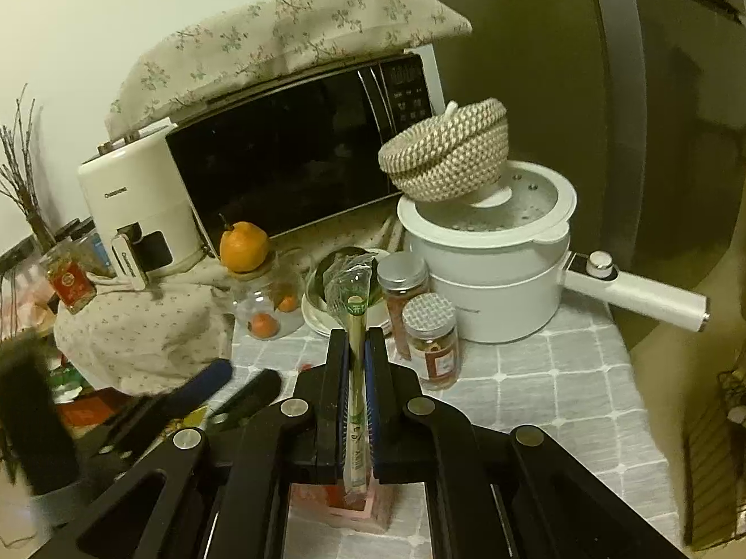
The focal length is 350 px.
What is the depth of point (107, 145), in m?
0.55
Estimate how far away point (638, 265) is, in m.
0.44
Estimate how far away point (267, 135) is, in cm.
51.8
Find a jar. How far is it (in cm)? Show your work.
Pixel: (429, 315)
Endpoints: (408, 344), (457, 338)
Size in the image = √((457 − 408)² + (344 − 338)²) = 49 px
Physical size ≈ 5.4 cm
Depth = focal length × physical size ÷ size in the image = 350 × 5.4 ÷ 49 = 38.6 cm
